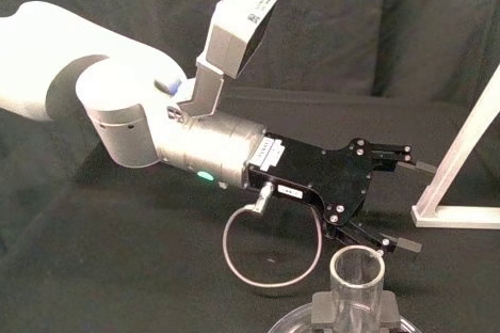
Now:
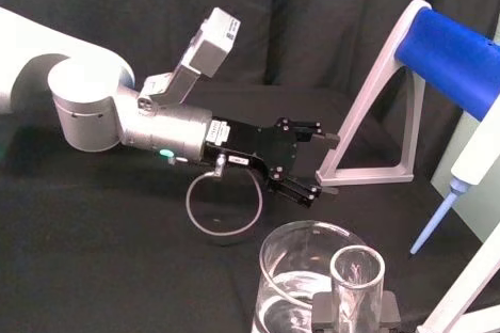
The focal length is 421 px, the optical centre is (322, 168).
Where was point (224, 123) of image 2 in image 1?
[278, 141]
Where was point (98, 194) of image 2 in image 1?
[151, 214]
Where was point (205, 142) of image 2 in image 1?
[248, 165]
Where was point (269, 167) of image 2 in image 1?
[326, 204]
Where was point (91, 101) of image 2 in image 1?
[116, 109]
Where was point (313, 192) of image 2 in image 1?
[385, 246]
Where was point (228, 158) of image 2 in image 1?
[277, 188]
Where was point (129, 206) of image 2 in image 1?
[178, 231]
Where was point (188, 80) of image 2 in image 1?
[212, 83]
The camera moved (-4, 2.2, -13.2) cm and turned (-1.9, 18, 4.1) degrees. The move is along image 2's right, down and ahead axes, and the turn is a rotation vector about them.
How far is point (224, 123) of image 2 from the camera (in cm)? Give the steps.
In image 1: (278, 141)
Lens distortion: small
Corrected for the turn = (278, 141) rotated by (1.9, -18, -4.1) degrees = (132, 132)
Shift in x = 132 − 224 = -92 px
Pixels from centre = 132 − 322 = -190 px
Depth = (focal length × move right − pixels from centre × move ahead) ÷ shift = (421 × (-4) − (-190) × (-13.2)) ÷ (-92) = (-1684 − 2508) ÷ (-92) = -4192 ÷ (-92) = 45.6 cm
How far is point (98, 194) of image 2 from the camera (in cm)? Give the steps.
In image 1: (151, 214)
Lens distortion: small
Corrected for the turn = (151, 214) rotated by (1.9, -18, -4.1) degrees = (-27, 228)
Shift in x = -27 − 98 = -125 px
Pixels from centre = -27 − 322 = -349 px
Depth = (focal length × move right − pixels from centre × move ahead) ÷ shift = (421 × (-4) − (-349) × (-13.2)) ÷ (-125) = (-1684 − 4606.8) ÷ (-125) = -6290.8 ÷ (-125) = 50.3 cm
